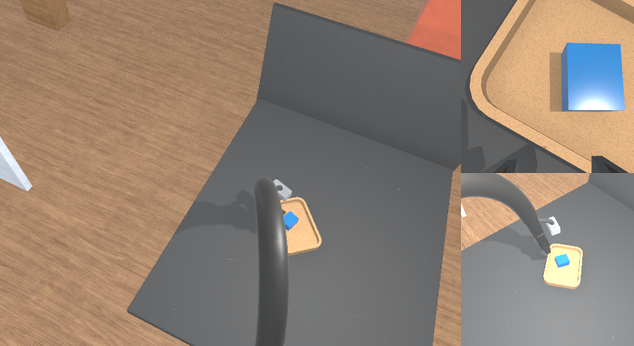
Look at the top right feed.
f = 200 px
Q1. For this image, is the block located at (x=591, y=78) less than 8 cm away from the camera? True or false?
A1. False.

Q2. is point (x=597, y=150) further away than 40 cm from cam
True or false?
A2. False.

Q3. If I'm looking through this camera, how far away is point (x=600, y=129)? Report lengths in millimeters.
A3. 157 mm.

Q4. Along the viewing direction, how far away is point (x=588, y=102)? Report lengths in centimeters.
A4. 13.3 cm.

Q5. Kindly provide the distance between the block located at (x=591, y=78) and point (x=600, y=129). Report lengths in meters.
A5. 0.046 m.

